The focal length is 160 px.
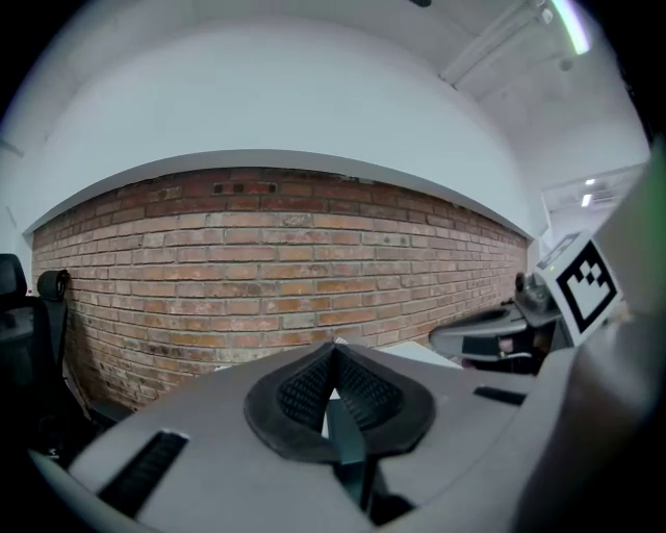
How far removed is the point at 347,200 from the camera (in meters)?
0.570

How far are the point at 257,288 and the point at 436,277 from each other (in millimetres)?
790

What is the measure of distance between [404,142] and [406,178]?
146 mm

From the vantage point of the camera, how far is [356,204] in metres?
0.581

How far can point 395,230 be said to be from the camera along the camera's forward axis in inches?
24.85

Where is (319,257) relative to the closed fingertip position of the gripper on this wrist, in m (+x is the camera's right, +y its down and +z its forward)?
(-0.056, -0.084, 0.431)

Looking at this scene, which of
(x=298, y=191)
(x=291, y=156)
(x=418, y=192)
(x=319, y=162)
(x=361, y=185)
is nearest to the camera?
(x=291, y=156)

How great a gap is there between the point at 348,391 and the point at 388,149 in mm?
642

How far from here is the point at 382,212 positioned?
0.613 meters

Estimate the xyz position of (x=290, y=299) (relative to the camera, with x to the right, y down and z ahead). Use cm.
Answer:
(-14.4, 11.0, 51.1)

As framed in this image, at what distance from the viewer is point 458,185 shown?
1.875 ft

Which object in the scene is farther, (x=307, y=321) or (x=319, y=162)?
(x=307, y=321)

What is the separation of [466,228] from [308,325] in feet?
3.431

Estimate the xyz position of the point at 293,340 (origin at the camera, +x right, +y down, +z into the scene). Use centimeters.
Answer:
(-13.9, 26.1, 51.1)

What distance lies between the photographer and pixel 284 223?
20.03 inches

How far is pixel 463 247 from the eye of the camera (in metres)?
0.775

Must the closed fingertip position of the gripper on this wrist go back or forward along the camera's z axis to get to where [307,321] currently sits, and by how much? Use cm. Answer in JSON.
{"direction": "forward", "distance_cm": 41.5}

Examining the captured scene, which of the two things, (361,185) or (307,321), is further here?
(361,185)

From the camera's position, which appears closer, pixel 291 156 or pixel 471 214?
pixel 291 156

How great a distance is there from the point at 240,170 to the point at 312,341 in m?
0.670

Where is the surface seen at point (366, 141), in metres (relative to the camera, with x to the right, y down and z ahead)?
(0.109, -0.415, 0.433)

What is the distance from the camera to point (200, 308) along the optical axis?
42.7cm

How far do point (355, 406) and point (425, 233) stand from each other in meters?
0.773

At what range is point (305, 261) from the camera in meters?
0.527

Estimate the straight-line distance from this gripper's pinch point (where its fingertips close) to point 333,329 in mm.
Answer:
475

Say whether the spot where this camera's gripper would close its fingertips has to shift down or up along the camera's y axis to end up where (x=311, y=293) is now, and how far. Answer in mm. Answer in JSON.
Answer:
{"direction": "down", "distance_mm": 38}

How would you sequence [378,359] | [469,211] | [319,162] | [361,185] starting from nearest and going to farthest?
1. [378,359]
2. [319,162]
3. [361,185]
4. [469,211]
